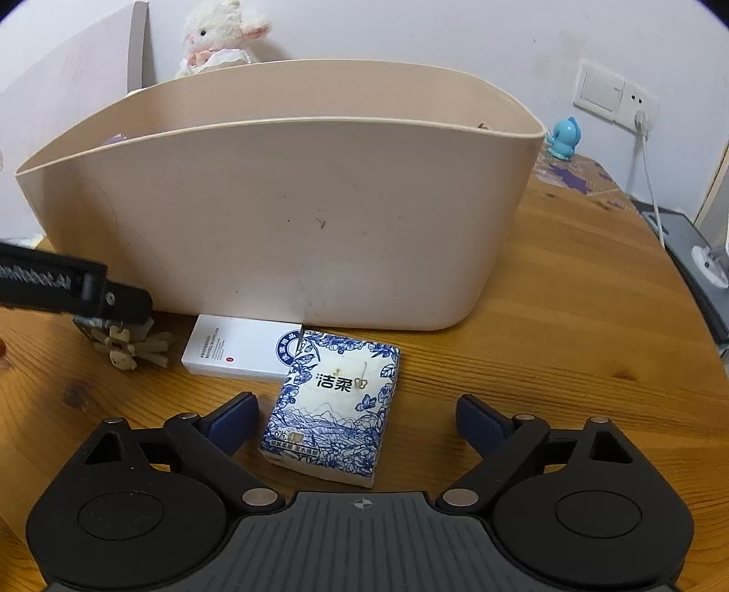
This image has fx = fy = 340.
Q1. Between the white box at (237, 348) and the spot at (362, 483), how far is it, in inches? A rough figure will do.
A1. 3 in

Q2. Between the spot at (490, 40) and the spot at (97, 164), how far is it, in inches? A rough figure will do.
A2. 21 in

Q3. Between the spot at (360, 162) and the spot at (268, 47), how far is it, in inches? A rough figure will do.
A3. 21 in

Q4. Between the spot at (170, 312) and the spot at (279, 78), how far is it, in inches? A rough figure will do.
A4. 8 in

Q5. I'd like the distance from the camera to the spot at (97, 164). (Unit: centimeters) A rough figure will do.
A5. 9 cm

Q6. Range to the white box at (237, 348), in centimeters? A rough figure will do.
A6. 16 cm

